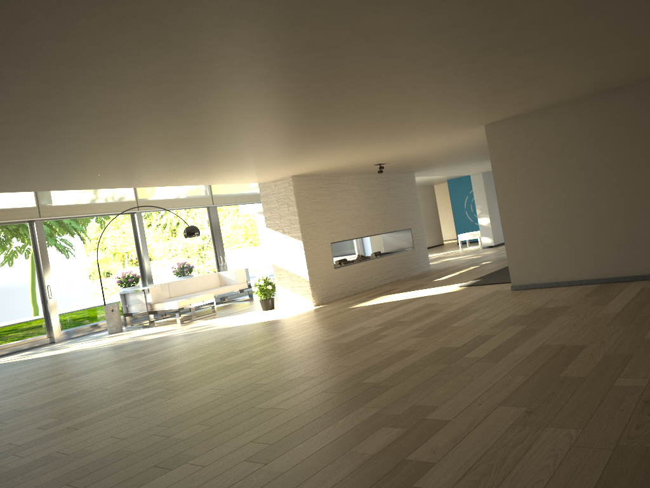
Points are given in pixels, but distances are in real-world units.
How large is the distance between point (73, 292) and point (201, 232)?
3.03m

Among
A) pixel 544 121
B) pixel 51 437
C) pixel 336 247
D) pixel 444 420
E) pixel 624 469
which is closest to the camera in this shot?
pixel 624 469

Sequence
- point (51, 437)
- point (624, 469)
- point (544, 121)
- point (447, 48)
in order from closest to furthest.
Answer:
point (624, 469) < point (447, 48) < point (51, 437) < point (544, 121)

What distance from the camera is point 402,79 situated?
388cm

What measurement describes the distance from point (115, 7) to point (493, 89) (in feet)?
11.2

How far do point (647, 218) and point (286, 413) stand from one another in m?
4.35

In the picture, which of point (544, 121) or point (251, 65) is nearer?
point (251, 65)

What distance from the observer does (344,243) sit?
16.3 meters

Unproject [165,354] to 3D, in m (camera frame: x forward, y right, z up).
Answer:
(6.23, -1.76, -1.30)

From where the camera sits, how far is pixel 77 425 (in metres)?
3.81

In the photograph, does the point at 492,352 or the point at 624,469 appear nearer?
the point at 624,469

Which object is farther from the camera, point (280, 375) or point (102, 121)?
point (280, 375)

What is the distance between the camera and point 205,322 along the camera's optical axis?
8.68m

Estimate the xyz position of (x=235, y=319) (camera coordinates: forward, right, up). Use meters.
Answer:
(8.41, -1.33, -1.23)

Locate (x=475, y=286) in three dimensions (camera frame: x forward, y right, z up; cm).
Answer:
(744, 198, -66)

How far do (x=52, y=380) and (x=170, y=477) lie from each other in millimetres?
3800

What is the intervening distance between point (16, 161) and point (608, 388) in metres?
4.30

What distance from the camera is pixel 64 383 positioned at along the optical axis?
18.0 ft

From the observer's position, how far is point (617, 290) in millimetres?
5418

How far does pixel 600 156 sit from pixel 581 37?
2.58m

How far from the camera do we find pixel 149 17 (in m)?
2.25

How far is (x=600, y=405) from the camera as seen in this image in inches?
102

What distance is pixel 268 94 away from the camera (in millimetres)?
3676
